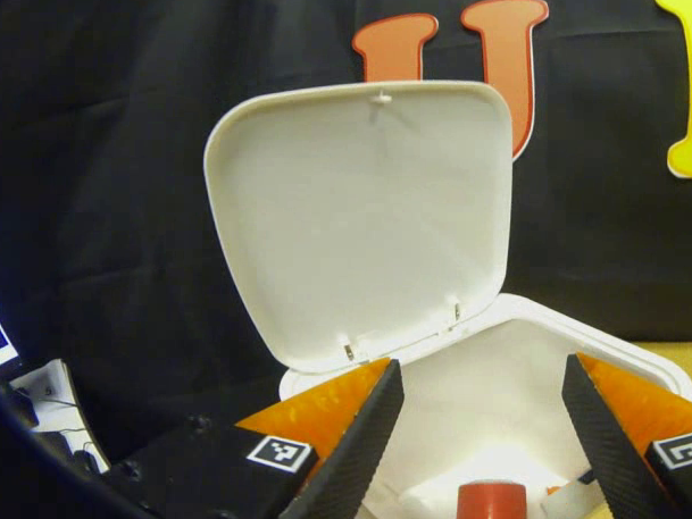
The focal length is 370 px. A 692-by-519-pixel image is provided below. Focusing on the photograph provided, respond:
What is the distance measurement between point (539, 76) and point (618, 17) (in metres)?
0.141

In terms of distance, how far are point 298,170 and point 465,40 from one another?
389 millimetres

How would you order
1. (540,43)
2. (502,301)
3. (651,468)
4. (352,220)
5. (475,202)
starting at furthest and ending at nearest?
(540,43) > (502,301) > (475,202) > (352,220) > (651,468)

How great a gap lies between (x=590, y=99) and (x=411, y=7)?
31.0 centimetres

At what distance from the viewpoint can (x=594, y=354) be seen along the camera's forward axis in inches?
7.37

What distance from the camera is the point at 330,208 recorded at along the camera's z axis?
189 mm

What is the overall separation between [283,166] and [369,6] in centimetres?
49.3

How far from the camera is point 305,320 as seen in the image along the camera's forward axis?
0.212 m

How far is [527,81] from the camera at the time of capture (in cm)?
35.4

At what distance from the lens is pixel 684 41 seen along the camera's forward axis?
199 mm

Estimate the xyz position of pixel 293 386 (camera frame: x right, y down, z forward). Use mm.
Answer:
(-39, 90, 220)

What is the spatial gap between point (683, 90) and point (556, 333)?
0.355 metres

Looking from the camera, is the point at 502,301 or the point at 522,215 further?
the point at 522,215

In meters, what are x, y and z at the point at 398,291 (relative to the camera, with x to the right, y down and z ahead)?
(0.033, 0.023, 0.231)

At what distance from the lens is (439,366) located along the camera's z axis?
253 millimetres

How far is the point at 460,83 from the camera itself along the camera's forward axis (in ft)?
0.585

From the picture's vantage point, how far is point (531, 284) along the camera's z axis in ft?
1.555

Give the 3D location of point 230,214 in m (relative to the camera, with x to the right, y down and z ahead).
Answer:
(-0.057, -0.022, 0.170)

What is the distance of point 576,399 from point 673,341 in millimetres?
500

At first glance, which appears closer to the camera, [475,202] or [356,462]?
[356,462]

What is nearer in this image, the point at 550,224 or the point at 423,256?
the point at 423,256

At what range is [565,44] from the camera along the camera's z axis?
30.4 cm

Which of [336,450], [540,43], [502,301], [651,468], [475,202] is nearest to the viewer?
[651,468]
